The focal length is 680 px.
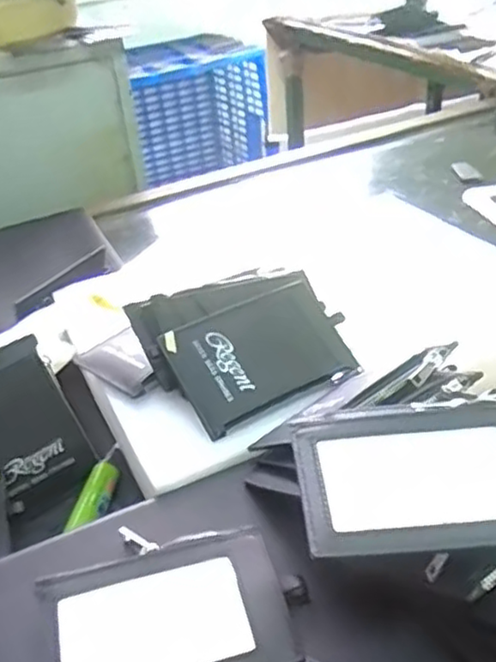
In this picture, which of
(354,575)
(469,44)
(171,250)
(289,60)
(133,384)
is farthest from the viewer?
(289,60)

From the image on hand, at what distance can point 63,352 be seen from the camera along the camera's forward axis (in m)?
0.54

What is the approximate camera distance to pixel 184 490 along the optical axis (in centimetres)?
37.5

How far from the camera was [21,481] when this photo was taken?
442mm

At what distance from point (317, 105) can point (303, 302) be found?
4.797ft

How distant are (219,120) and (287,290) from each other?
6.428 feet

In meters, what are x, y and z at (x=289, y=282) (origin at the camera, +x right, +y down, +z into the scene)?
(0.028, -0.032, 0.457)

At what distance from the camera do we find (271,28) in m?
1.60

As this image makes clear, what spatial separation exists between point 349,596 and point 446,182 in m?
0.62

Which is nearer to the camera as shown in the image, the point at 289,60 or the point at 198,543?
the point at 198,543

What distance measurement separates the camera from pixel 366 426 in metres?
0.30

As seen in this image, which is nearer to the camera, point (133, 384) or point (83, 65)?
point (133, 384)

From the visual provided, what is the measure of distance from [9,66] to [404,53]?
0.71m

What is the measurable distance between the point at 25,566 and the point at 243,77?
196.1 centimetres

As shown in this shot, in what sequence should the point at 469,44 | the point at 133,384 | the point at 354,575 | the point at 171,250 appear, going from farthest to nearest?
the point at 469,44, the point at 171,250, the point at 133,384, the point at 354,575

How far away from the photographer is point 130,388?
1.405 feet

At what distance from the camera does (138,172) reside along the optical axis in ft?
3.43

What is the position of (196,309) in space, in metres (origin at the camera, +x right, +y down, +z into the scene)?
(-0.032, -0.013, 0.429)

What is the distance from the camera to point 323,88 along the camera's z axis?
5.754 feet

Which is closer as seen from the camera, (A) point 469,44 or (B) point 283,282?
(B) point 283,282

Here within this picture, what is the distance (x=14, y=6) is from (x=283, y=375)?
776mm

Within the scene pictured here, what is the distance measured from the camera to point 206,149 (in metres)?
2.40

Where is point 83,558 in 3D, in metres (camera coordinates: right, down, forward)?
(-0.080, 0.111, 0.331)
